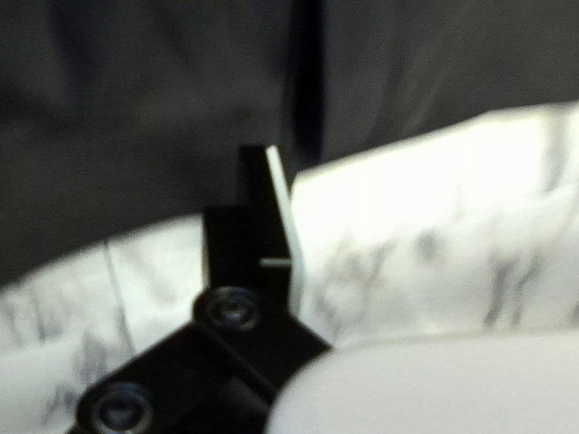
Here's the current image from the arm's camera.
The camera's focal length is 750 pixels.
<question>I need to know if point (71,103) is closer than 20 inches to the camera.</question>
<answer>Yes</answer>
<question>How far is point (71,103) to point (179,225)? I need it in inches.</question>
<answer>4.0 inches</answer>
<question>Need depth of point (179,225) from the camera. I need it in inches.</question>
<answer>10.8 inches</answer>
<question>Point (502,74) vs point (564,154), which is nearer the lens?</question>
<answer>Point (502,74)</answer>
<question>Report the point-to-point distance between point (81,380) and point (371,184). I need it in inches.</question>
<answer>6.1 inches</answer>
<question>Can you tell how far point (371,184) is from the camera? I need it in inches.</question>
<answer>11.7 inches</answer>
